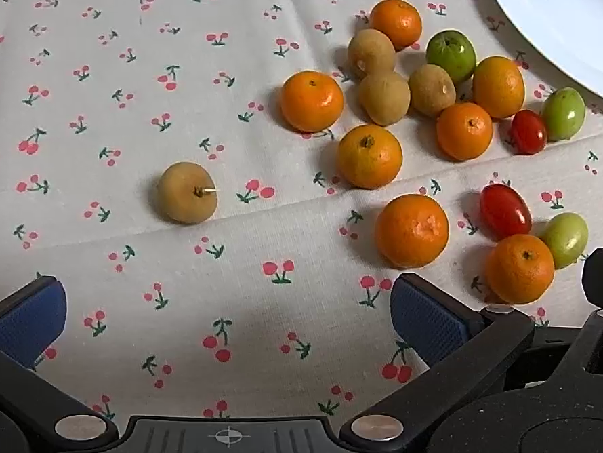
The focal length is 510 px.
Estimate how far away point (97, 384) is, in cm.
19.9
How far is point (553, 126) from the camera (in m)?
0.239
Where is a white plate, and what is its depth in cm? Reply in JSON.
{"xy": [599, 21], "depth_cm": 30.1}
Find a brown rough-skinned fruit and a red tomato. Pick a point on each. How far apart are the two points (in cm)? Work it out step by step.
Brown rough-skinned fruit: pixel (185, 186), depth ≈ 22.7 cm
Red tomato: pixel (505, 211), depth ≈ 21.3 cm
Offset across the image ≈ 15.0 cm
Depth offset = 22.7 - 21.3 = 1.4 cm
Total distance = √(offset across the image² + depth offset²) = √(15.0² + 1.4²) = 15.1 cm
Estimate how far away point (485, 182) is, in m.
0.238
